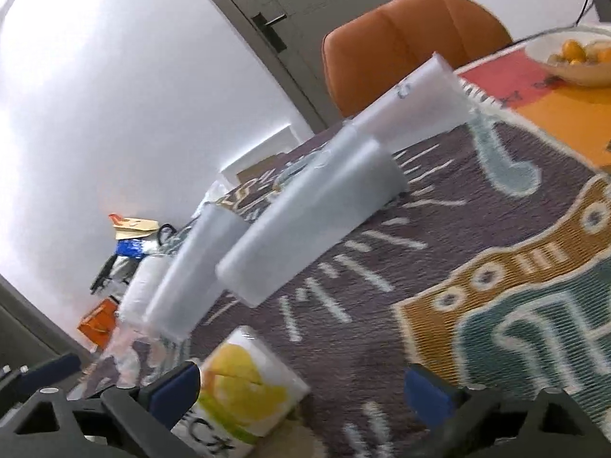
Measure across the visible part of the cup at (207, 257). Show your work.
True span ≈ 15.1 cm
Edge pixels: (163, 336), (234, 212)
Span in the image = sqrt((234 - 163)^2 + (336 - 212)^2) = 143 px
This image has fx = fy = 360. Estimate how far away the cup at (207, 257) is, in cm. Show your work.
Depth = focal length * true span / span in the image = 360 * 15.1 / 143 = 38.0 cm
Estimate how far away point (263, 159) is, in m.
1.78
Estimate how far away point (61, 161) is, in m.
1.74
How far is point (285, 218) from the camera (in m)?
0.31
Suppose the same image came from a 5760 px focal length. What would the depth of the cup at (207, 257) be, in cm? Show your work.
Depth = focal length * true span / span in the image = 5760 * 15.1 / 143 = 608.2 cm
